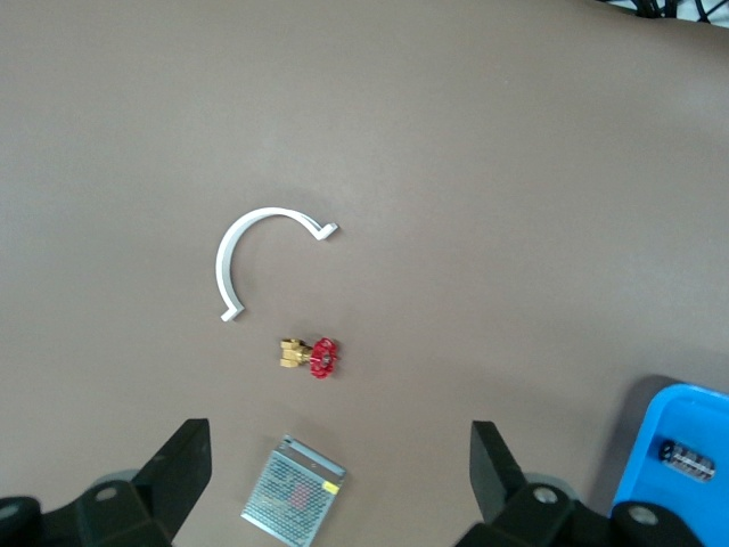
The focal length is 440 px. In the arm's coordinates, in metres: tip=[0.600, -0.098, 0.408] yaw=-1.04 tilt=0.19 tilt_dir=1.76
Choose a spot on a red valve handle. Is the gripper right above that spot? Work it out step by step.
Red valve handle: pixel (322, 359)
Spot straight below the gripper: (416, 317)
Gap right in the picture ≈ -0.116 m
Gap up in the picture ≈ -0.049 m
Picture right, in the arm's axes = (cos(yaw), sin(yaw)) = (cos(-1.04), sin(-1.04)) = (0.506, -0.862)
Picture up, in the arm's axes = (-sin(yaw), cos(yaw)) = (0.862, 0.506)
Move = gap right × picture right + gap up × picture up = -0.116 × (0.506, -0.862) + (-0.049) × (0.862, 0.506) = (-0.101, 0.075) m
Goal = tip + move = (0.600, -0.098) + (-0.101, 0.075) = (0.499, -0.023) m
Length of the move = √((-0.101)² + 0.075²) = 0.126 m
Lined up (within 0.02 m)? 0.126 ≥ 0.02, so no
